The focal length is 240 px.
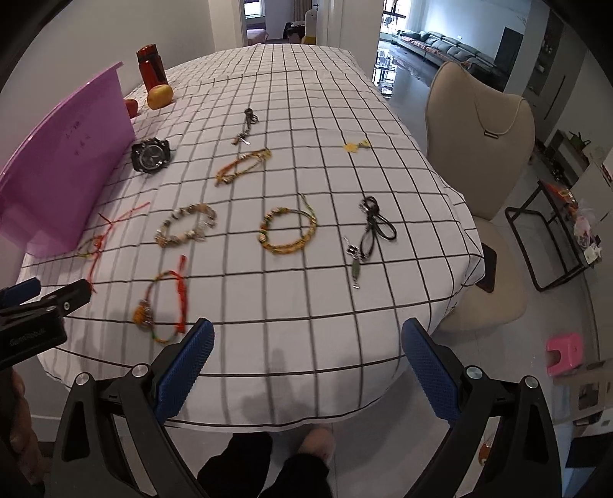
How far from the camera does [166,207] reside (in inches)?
10.05

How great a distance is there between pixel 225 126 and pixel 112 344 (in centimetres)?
36.5

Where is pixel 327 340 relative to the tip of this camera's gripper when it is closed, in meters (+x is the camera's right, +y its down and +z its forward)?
(0.016, 0.030, 0.060)

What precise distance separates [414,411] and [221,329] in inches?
38.74

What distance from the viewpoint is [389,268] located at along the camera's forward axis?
0.222 meters

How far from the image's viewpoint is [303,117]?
35.1cm

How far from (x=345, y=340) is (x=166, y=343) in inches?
6.44

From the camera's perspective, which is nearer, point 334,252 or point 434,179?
point 334,252

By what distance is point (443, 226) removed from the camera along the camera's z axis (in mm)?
247

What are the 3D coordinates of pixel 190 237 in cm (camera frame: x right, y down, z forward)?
(-12.7, -2.5, 23.3)

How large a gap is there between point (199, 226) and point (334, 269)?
0.506ft

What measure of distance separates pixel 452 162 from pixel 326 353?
0.590 meters

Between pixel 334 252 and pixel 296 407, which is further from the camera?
pixel 334 252

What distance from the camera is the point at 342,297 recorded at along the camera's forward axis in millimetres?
207

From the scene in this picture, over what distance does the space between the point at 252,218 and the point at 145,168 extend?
205 mm

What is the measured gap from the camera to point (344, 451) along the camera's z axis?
70.4 centimetres

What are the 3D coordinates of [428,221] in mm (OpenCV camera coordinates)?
(144, -47, 250)

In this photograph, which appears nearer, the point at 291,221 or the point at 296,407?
the point at 296,407

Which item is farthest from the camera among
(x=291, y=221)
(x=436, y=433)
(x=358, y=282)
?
(x=436, y=433)

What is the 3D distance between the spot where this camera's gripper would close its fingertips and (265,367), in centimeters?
7.9

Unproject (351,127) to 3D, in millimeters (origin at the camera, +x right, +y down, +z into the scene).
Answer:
(72, -220, 338)

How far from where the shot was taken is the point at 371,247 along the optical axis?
232 mm

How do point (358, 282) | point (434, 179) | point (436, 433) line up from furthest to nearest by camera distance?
point (436, 433) > point (434, 179) > point (358, 282)

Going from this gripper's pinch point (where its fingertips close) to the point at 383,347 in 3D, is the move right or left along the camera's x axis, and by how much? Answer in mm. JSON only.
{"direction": "right", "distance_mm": 64}

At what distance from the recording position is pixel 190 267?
0.219 m

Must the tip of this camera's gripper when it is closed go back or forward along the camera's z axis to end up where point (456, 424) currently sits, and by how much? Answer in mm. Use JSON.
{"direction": "back", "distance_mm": 86}

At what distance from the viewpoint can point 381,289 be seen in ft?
0.693
